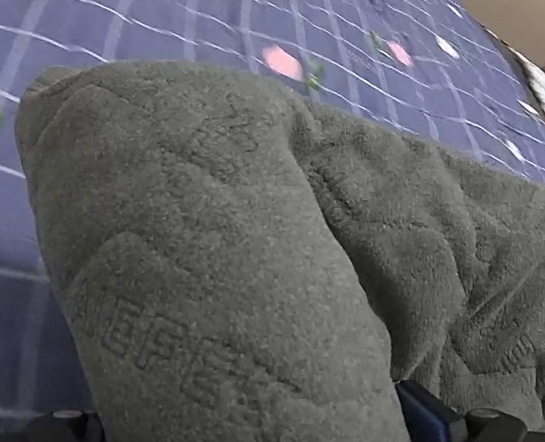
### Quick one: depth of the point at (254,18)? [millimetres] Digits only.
551

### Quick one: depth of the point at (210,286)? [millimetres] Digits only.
99

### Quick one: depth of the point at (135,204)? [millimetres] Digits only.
107

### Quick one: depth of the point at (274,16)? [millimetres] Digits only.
580

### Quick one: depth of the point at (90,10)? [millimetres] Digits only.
405

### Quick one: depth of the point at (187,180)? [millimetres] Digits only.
109

